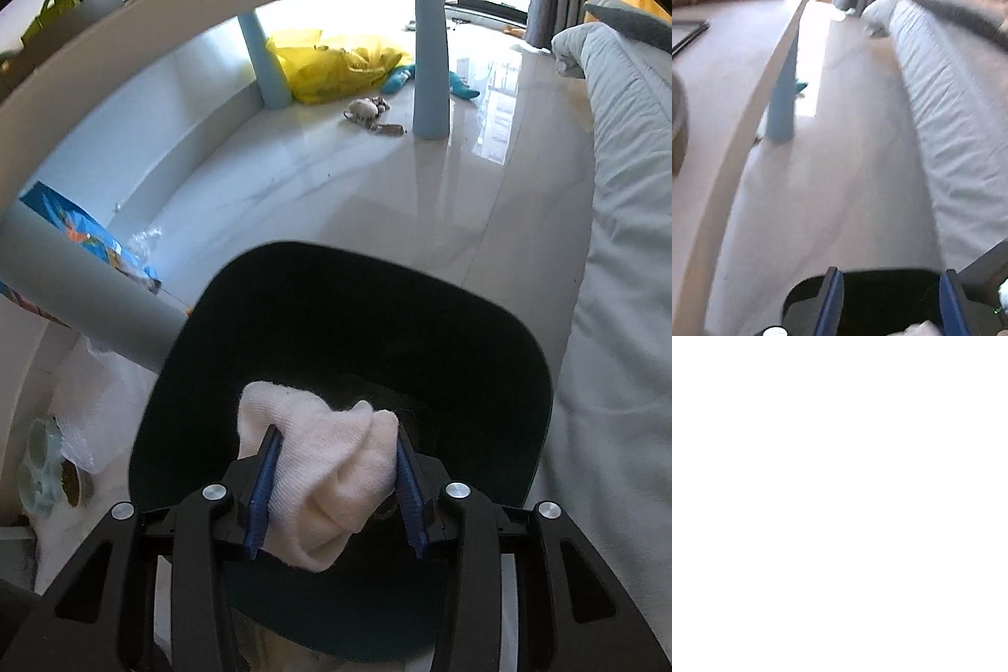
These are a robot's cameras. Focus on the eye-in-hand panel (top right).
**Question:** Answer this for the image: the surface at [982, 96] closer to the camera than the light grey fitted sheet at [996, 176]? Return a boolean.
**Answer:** False

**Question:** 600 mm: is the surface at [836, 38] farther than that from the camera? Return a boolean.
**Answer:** True

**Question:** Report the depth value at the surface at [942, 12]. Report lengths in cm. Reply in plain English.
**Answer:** From the lens, the surface at [942, 12] is about 66.0 cm away.

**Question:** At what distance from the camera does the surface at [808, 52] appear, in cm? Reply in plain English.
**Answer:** The surface at [808, 52] appears at a camera distance of 128.7 cm.

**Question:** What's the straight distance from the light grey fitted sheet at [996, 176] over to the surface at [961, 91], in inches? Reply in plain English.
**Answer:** The surface at [961, 91] lies at a distance from the light grey fitted sheet at [996, 176] of about 8.5 in.

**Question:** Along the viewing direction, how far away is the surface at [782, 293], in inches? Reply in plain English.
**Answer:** The z-distance from the camera to the surface at [782, 293] is 23.1 in.

